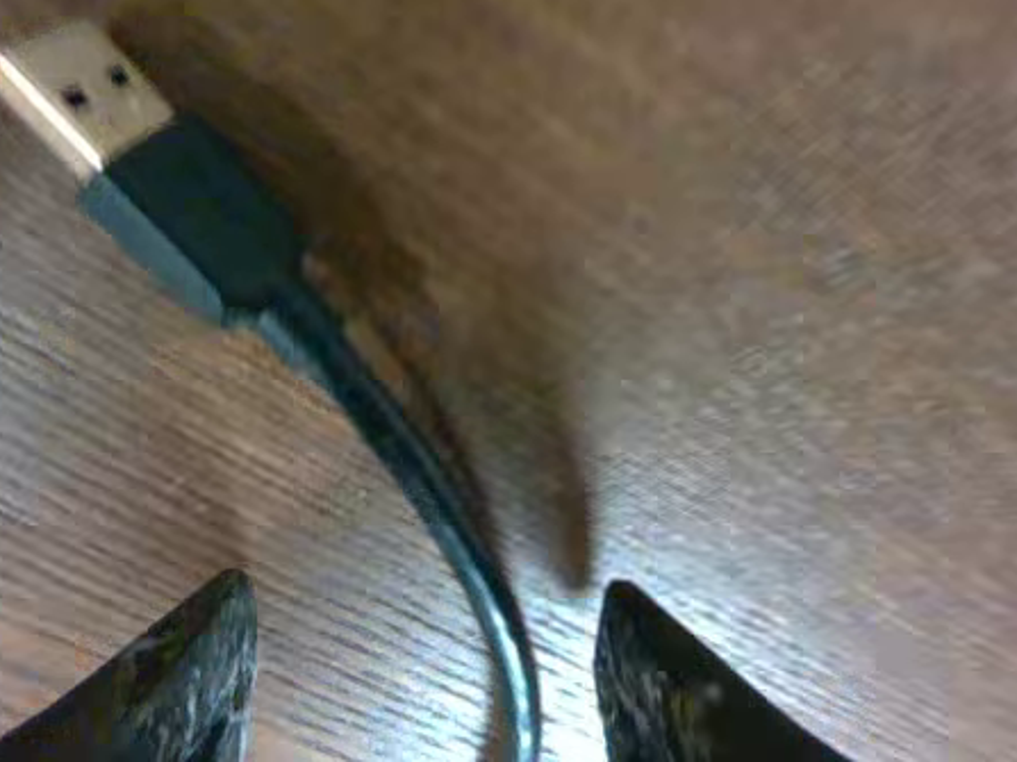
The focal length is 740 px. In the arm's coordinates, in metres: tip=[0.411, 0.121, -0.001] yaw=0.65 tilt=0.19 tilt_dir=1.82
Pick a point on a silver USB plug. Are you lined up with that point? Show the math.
Silver USB plug: pixel (76, 92)
Where the gripper would land: (428, 564)
Gap right in the image ~ -0.036 m
Gap up in the image ~ 0.063 m
Image right, in the arm's axes = (cos(yaw), sin(yaw)) = (cos(0.65), sin(0.65)) = (0.796, 0.605)
Image up, in the arm's axes = (-sin(yaw), cos(yaw)) = (-0.605, 0.796)
Move = gap right * image right + gap up * image up = -0.036 * (0.796, 0.605) + 0.063 * (-0.605, 0.796) = (-0.067, 0.028) m
Goal = tip + move = (0.411, 0.121) + (-0.067, 0.028) = (0.344, 0.149) m
Length of the move = sqrt((-0.067)**2 + 0.028**2) = 0.073 m
Lined up (within 0.02 m)? 0.073 >= 0.02, so no
